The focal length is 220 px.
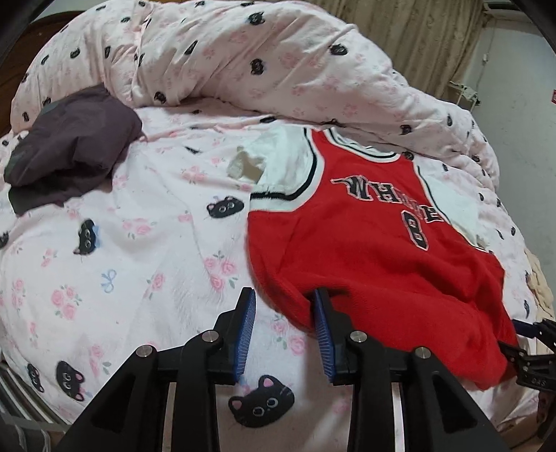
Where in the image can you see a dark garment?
(71, 146)

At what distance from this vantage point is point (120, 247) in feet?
0.43

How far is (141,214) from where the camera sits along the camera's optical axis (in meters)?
0.15

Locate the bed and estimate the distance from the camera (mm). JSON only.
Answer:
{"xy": [143, 248], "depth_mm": 132}

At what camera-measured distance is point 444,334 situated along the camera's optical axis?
0.10 meters

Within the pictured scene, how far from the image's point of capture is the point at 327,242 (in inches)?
6.52

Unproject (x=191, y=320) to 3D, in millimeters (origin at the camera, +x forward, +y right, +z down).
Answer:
(105, -47, 50)

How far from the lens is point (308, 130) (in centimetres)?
31.7

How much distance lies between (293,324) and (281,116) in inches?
14.38

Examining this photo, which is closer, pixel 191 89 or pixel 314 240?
pixel 314 240

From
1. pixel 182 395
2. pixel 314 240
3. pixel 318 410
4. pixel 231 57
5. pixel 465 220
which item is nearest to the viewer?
pixel 182 395

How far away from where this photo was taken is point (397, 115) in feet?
1.02

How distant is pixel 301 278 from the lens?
0.426 feet

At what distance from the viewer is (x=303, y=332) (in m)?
0.11

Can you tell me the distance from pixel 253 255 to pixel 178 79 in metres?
0.37

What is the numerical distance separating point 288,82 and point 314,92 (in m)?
0.05

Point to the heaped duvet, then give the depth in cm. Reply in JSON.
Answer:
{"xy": [244, 56], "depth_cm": 29.4}

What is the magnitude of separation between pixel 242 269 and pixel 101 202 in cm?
14.8

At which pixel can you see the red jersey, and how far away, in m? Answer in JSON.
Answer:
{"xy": [374, 248], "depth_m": 0.165}

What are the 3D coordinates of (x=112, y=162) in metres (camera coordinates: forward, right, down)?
(0.173, -0.169, -0.067)

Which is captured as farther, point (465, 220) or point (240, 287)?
point (465, 220)
